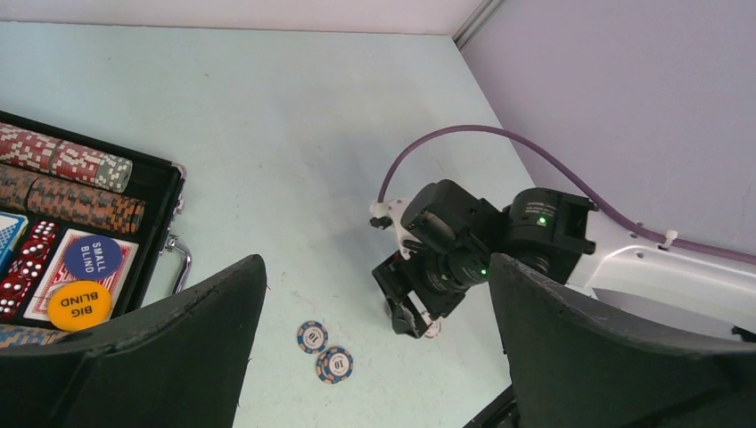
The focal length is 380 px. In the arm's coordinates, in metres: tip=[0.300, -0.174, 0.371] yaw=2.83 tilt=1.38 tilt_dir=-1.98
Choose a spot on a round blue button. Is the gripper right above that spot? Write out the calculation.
Round blue button: pixel (93, 254)
Spot straight below the gripper: (230, 360)
Error right in the image ≈ -0.154 m
Error up in the image ≈ 0.089 m
Image right, in the arm's axes = (cos(yaw), sin(yaw)) = (cos(2.83), sin(2.83)) = (-0.952, 0.307)
Image up, in the arm's axes = (-sin(yaw), cos(yaw)) = (-0.307, -0.952)
Move = error right * image right + error up * image up = -0.154 * (-0.952, 0.307) + 0.089 * (-0.307, -0.952) = (0.119, -0.132) m
Target = tip + move = (0.300, -0.174) + (0.119, -0.132) = (0.419, -0.306) m
Distance to move = sqrt(0.119^2 + (-0.132)^2) = 0.178 m
Lined up (within 0.02 m)? 0.178 >= 0.02, so no
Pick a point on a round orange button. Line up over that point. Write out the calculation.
Round orange button: pixel (79, 302)
Spot straight below the gripper: (230, 360)
Error right in the image ≈ -0.151 m
Error up in the image ≈ 0.041 m
Image right, in the arm's axes = (cos(yaw), sin(yaw)) = (cos(2.83), sin(2.83)) = (-0.952, 0.307)
Image up, in the arm's axes = (-sin(yaw), cos(yaw)) = (-0.307, -0.952)
Move = error right * image right + error up * image up = -0.151 * (-0.952, 0.307) + 0.041 * (-0.307, -0.952) = (0.131, -0.085) m
Target = tip + move = (0.300, -0.174) + (0.131, -0.085) = (0.431, -0.259) m
Distance to move = sqrt(0.131^2 + (-0.085)^2) = 0.156 m
Lined up before the move (within 0.02 m)? 0.156 >= 0.02, so no
